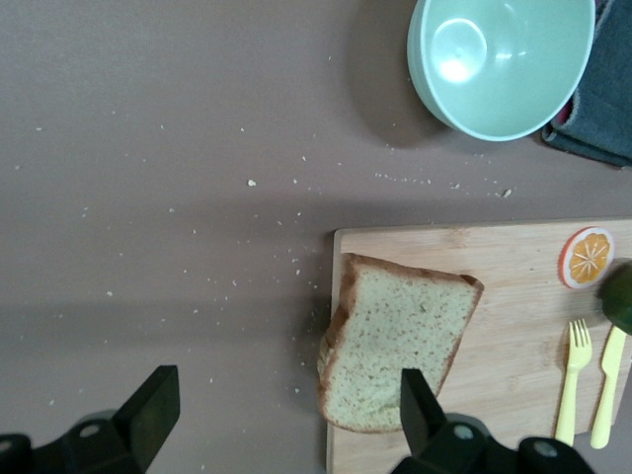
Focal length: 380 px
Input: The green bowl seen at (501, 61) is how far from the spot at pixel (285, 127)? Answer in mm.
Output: 158
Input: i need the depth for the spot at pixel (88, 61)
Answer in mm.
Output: 220
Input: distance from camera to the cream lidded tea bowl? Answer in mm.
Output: not visible
